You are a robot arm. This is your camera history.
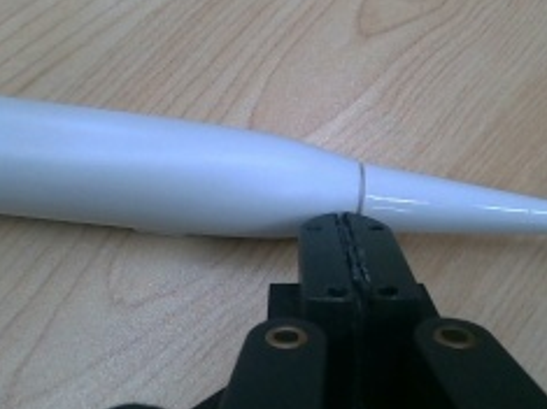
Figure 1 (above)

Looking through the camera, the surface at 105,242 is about one hundred eighteen millimetres away.
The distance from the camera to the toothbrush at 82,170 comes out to one hundred five millimetres.
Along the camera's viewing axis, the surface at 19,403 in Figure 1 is one hundred four millimetres out.
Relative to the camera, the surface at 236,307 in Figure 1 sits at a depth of one hundred fourteen millimetres.
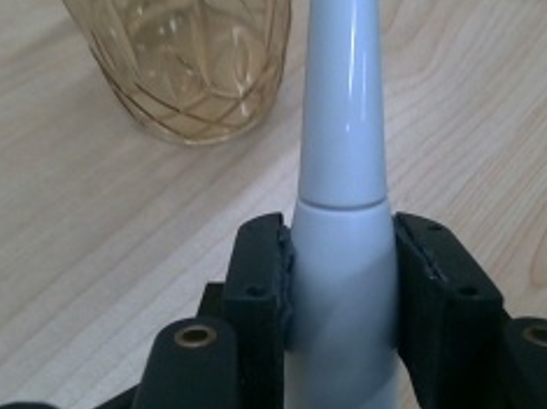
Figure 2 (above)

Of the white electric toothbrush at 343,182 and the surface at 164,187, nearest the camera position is the white electric toothbrush at 343,182.
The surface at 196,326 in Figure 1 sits one hundred twelve millimetres from the camera.
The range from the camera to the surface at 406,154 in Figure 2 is two hundred ten millimetres.
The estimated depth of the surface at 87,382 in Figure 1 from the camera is one hundred six millimetres.
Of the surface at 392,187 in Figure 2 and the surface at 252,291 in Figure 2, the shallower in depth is the surface at 252,291 in Figure 2.
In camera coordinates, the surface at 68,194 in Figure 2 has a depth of one hundred ninety-eight millimetres.
